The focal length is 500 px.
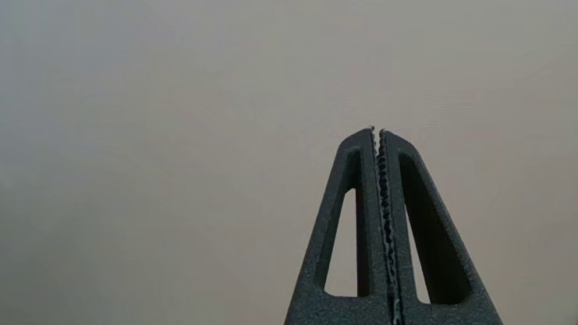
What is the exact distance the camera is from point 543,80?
1.505ft

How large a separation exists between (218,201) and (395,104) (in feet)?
0.77

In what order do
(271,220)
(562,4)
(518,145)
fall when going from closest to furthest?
(562,4) → (518,145) → (271,220)

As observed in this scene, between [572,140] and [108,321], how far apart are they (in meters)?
0.66

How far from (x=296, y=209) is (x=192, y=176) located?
0.12 metres

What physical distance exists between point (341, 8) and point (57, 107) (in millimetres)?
307

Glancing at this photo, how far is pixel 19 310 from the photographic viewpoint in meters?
0.73

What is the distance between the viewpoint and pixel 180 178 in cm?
56.6

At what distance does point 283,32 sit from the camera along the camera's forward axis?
45.6 cm

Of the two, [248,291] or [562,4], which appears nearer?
[562,4]

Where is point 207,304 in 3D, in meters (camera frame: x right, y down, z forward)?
(-0.113, 0.199, 0.695)

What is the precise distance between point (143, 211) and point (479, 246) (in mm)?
411

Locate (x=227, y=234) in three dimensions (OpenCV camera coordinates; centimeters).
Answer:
(-7.5, 8.9, 61.3)

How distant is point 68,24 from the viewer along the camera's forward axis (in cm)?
47.1

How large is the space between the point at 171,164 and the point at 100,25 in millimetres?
161

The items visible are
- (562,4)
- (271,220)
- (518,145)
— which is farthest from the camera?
(271,220)

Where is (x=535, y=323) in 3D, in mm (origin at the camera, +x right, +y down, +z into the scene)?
(354, 233, 676)

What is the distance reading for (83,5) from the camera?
18.07 inches

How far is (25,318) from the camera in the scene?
0.74 meters

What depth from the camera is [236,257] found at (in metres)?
0.64

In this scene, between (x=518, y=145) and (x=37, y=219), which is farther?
(x=37, y=219)

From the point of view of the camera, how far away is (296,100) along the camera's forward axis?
49.7 centimetres

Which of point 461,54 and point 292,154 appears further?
point 292,154
